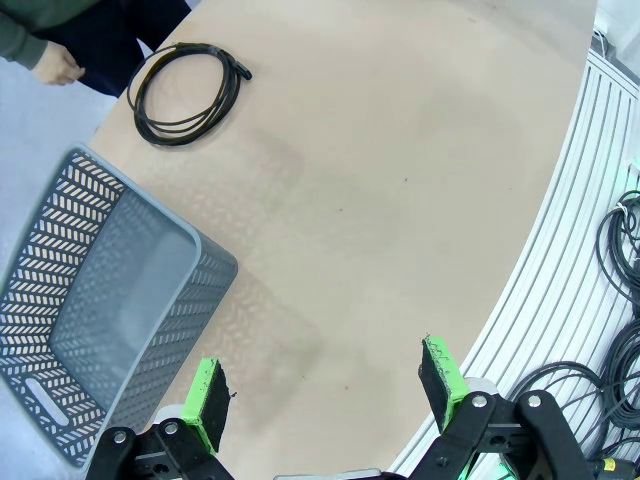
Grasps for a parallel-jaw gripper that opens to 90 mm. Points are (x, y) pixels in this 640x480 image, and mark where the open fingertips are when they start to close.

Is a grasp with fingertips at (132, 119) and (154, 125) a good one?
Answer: No

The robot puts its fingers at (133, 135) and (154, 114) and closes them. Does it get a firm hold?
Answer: Yes

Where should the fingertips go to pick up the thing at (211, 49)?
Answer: [[131, 132], [154, 112]]

